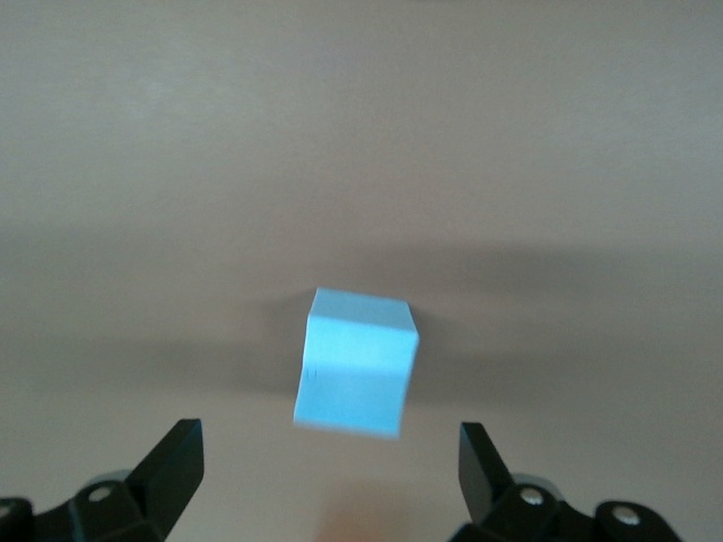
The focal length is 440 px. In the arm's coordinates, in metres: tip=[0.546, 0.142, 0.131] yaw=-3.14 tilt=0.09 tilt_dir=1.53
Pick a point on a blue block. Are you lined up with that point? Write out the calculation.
Blue block: pixel (363, 338)
Where the gripper would land: (343, 356)
Gap right in the picture ≈ 0.011 m
Gap up in the picture ≈ 0.009 m
Picture right, in the arm's axes = (cos(yaw), sin(yaw)) = (cos(-3.14), sin(-3.14)) = (-1.000, -0.002)
Picture up, in the arm's axes = (-sin(yaw), cos(yaw)) = (0.002, -1.000)
Move = gap right × picture right + gap up × picture up = 0.011 × (-1.000, -0.002) + 0.009 × (0.002, -1.000) = (-0.011, -0.009) m
New position = tip + move = (0.546, 0.142) + (-0.011, -0.009) = (0.535, 0.133) m
Distance to move = √((-0.011)² + (-0.009)²) = 0.014 m
Lined up (within 0.02 m)? 0.014 < 0.02, so yes
